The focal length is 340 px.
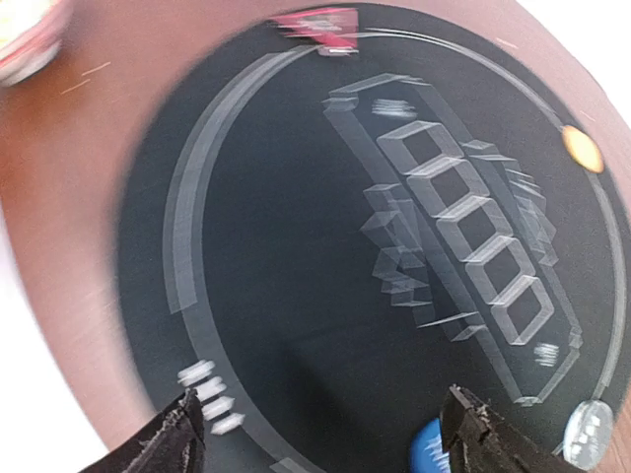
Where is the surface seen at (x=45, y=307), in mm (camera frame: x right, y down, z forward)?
(-169, 45, 155)

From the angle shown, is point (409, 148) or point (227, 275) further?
point (409, 148)

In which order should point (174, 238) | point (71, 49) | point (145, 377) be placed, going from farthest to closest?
point (71, 49), point (174, 238), point (145, 377)

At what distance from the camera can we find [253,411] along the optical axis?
16.1 cm

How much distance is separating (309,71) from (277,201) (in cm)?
11.3

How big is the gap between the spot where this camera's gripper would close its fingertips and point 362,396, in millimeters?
92

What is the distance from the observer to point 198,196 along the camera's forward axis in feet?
0.629

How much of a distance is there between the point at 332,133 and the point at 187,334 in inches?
6.18

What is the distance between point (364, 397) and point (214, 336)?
90 mm

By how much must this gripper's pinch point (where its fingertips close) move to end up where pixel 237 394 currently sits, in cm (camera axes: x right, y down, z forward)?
(-4.6, 3.2, 7.1)

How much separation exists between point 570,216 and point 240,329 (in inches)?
11.29

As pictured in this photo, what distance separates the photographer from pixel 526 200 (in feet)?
0.779

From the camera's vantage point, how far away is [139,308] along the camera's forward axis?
0.166 metres

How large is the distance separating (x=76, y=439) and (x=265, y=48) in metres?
0.306

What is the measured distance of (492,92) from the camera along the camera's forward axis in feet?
0.887

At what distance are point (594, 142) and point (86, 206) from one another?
0.496 meters

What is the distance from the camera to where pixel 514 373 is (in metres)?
0.192

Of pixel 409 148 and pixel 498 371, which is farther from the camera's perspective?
pixel 409 148

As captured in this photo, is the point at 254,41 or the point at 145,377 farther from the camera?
the point at 254,41

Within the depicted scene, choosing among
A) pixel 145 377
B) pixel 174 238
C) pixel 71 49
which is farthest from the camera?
pixel 71 49

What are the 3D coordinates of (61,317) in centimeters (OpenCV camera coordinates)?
(-15.6, 5.0, 15.6)

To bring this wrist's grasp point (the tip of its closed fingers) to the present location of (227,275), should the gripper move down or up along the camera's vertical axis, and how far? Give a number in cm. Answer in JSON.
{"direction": "up", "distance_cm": 3.2}

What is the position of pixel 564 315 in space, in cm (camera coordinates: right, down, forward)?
(19.5, 6.5, 21.3)

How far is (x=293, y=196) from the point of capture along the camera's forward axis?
202 mm

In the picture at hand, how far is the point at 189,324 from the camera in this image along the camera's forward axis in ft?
0.556

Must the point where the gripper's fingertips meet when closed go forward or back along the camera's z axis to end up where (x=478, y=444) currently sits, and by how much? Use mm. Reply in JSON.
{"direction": "back", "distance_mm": 23}

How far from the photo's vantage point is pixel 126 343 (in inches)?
6.31
